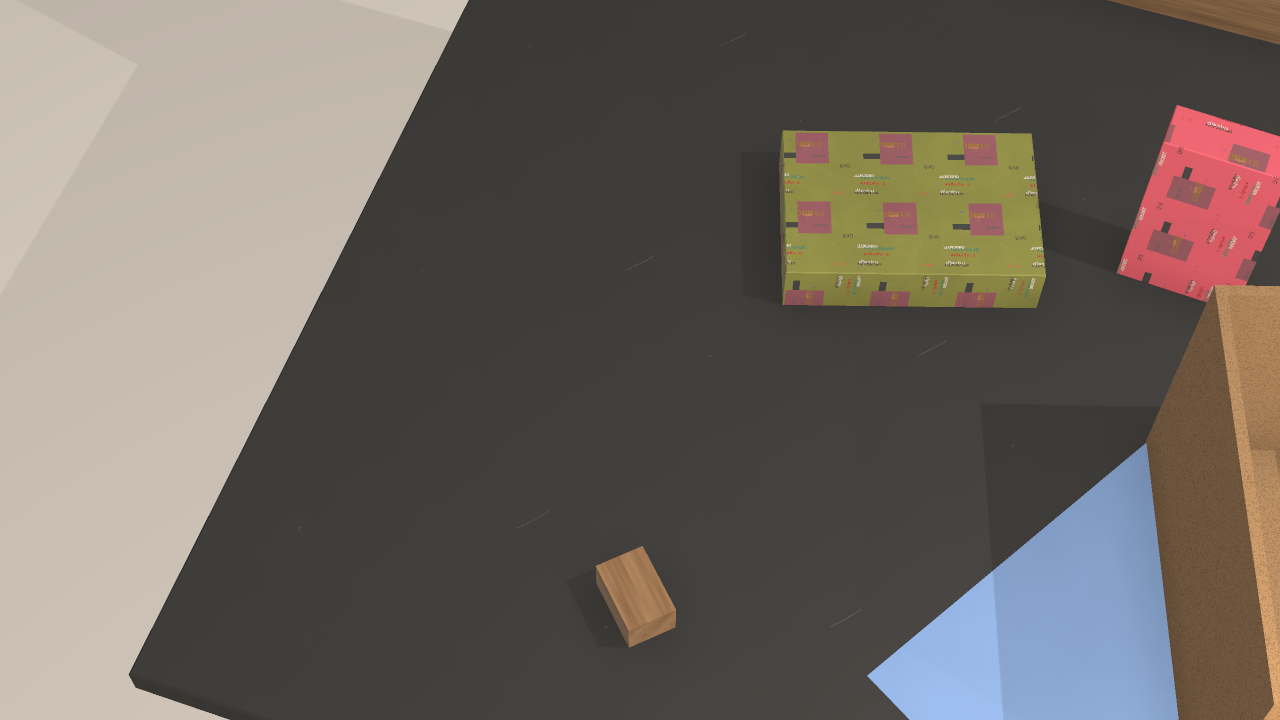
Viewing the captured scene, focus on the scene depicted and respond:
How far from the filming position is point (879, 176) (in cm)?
166.1

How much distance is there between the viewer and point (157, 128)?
8.754ft

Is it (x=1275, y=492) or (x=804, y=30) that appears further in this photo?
(x=804, y=30)

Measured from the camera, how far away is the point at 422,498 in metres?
1.568

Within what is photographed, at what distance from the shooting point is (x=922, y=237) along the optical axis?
1.631 m

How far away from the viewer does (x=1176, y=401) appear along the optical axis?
1502 millimetres

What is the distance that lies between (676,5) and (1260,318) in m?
0.620

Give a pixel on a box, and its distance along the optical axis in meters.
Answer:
(910, 219), 1.640 meters

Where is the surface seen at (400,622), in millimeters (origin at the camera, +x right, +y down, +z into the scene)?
(-175, 191, 1516)

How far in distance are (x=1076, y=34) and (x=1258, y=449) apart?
42.0 cm

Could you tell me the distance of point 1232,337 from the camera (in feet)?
4.536

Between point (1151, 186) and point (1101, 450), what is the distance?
20.4 centimetres

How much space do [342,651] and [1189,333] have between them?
2.306 feet

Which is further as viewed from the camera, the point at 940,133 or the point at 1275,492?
the point at 940,133

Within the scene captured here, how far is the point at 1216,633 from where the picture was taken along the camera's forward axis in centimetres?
138.2

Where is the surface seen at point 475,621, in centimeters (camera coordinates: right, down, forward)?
(-12.0, 19.1, 151.6)

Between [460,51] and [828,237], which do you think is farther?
[460,51]

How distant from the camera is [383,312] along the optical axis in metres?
1.652
